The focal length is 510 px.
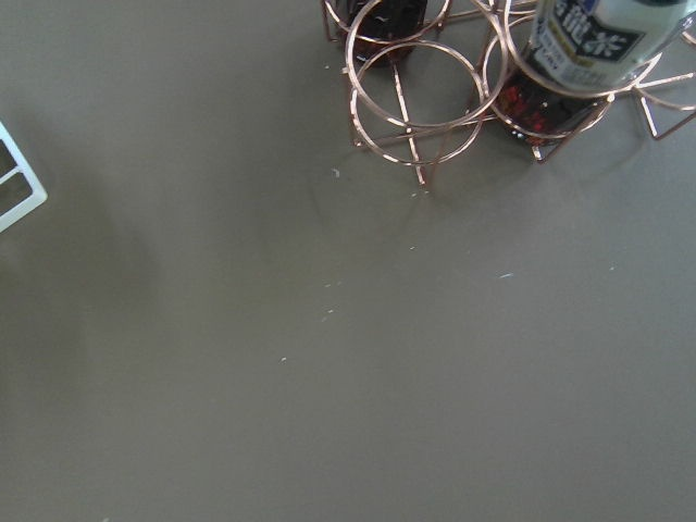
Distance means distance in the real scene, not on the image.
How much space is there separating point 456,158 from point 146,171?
9.64 inches

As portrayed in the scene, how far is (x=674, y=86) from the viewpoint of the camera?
38.4cm

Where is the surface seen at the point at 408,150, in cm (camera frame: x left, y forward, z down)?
(-4.6, 39.1, -8.8)

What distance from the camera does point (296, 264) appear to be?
385 mm

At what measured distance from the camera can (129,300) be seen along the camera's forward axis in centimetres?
39.0

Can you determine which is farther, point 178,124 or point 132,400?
point 178,124

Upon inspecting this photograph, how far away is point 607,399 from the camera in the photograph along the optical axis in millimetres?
355

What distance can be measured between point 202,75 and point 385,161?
167mm

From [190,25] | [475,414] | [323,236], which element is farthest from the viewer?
[190,25]

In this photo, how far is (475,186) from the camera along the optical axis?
1.252ft

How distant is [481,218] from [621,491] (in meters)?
0.213

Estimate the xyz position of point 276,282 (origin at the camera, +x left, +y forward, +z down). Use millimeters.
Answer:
(55, 384, 14)

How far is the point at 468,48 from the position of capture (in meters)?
0.406

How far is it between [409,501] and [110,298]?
0.269 m

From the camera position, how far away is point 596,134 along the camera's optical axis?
382mm

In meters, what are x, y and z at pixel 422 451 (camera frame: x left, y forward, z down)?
(-0.052, 0.359, 0.133)

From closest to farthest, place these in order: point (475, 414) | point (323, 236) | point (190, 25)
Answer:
point (475, 414) < point (323, 236) < point (190, 25)

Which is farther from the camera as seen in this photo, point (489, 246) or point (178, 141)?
point (178, 141)

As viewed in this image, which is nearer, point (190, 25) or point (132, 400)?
point (132, 400)

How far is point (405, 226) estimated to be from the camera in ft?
1.252

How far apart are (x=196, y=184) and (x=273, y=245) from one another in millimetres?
80

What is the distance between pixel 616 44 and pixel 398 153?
173mm

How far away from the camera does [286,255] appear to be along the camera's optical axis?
38.7 cm
